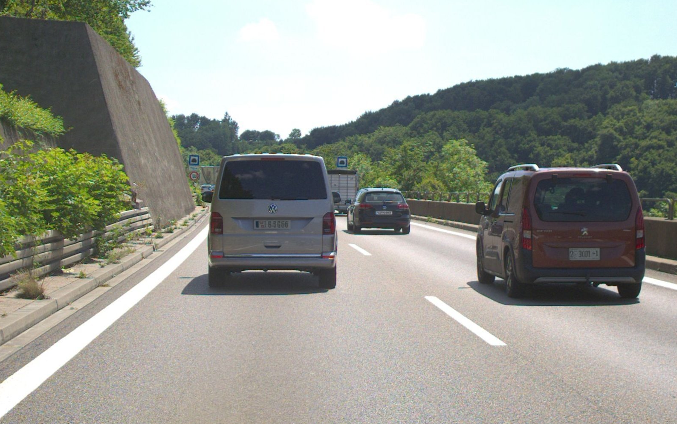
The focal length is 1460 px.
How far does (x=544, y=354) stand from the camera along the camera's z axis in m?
13.5

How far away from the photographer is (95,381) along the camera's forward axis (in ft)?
36.9

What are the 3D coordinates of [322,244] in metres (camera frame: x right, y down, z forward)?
(-0.22, 0.45, 20.04)

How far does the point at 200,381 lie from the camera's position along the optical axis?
11327mm

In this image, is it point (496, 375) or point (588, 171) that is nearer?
point (496, 375)

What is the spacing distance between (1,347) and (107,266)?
11.1m

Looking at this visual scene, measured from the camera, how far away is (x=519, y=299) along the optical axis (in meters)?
20.0

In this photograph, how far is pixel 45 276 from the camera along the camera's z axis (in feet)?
64.6

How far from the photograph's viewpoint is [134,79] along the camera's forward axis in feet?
153

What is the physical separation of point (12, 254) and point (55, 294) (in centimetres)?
213

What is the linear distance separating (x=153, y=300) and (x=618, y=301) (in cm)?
628

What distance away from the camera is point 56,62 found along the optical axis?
3913cm

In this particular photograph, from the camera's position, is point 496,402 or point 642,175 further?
point 642,175

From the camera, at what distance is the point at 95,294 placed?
779 inches

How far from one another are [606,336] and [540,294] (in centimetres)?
456

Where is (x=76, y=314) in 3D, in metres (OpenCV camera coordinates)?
(-3.03, 1.17, 16.81)

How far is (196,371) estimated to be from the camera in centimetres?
1205

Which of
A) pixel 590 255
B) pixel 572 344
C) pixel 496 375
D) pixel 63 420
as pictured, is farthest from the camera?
pixel 590 255

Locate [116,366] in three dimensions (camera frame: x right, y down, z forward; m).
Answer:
(-1.86, 1.28, 12.20)

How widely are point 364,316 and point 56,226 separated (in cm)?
584

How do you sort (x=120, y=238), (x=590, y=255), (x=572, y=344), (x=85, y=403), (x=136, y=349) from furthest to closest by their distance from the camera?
(x=120, y=238) → (x=590, y=255) → (x=572, y=344) → (x=136, y=349) → (x=85, y=403)

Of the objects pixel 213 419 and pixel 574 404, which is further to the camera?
pixel 574 404

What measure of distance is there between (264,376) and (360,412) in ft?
6.41
